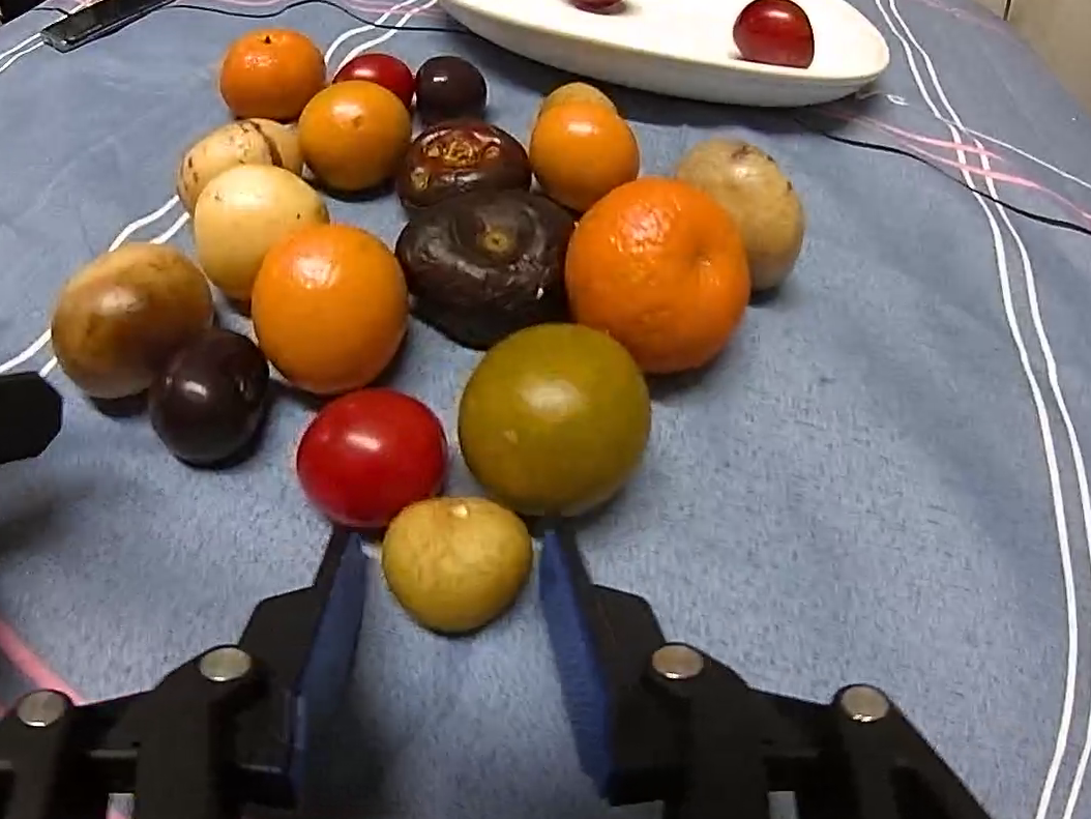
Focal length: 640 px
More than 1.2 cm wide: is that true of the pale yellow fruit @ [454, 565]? yep
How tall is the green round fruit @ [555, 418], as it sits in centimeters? 3.2
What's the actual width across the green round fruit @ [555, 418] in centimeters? 3.6
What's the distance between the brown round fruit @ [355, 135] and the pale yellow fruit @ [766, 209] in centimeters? 12.4
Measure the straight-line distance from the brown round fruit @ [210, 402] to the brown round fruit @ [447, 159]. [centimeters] 10.3
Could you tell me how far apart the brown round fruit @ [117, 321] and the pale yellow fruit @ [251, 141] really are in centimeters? 7.1
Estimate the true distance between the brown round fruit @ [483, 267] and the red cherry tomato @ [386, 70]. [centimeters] 11.4
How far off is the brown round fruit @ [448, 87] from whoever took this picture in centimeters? 22.0
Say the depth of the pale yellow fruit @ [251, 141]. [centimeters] 17.3
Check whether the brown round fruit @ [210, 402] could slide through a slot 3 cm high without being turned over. yep
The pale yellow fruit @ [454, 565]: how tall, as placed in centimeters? 2.1
